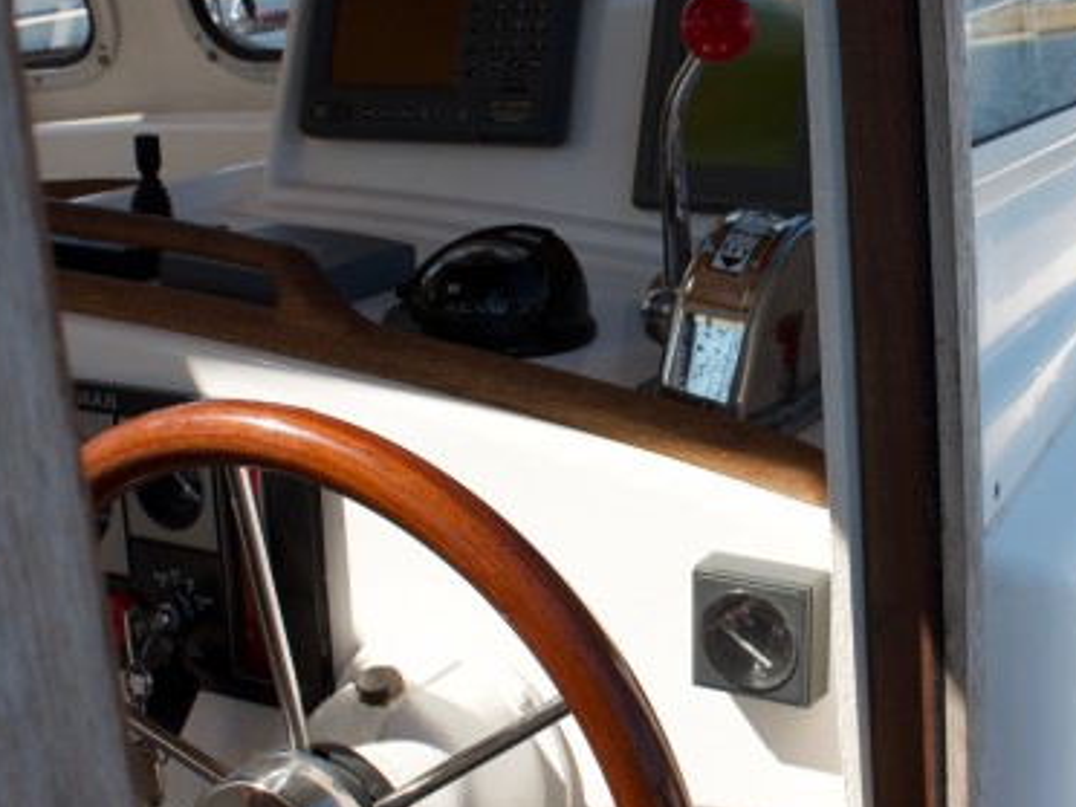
The longest visible dimension of the steering wheel spoke at (x=267, y=605) is 16 cm.
Physically, the black dashboard cover at (x=504, y=293) is about 12 cm in length.
